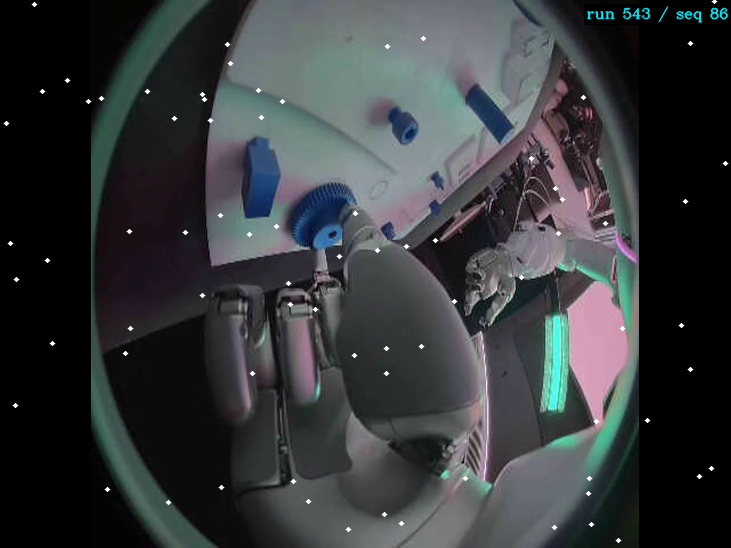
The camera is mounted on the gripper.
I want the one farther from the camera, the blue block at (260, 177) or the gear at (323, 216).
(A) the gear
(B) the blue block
A
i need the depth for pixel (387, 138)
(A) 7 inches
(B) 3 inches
B
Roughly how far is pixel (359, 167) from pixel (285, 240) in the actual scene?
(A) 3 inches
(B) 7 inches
A
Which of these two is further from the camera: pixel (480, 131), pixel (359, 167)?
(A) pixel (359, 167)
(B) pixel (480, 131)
B
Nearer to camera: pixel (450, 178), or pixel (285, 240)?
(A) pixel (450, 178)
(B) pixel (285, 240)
B
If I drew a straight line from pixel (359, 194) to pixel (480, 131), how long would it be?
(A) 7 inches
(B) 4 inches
A
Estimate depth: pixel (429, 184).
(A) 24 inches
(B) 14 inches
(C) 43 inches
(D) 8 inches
D
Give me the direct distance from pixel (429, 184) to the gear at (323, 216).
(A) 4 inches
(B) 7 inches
B
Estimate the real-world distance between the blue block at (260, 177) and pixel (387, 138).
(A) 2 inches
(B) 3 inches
B
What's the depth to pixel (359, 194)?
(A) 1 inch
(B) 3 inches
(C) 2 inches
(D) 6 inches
D
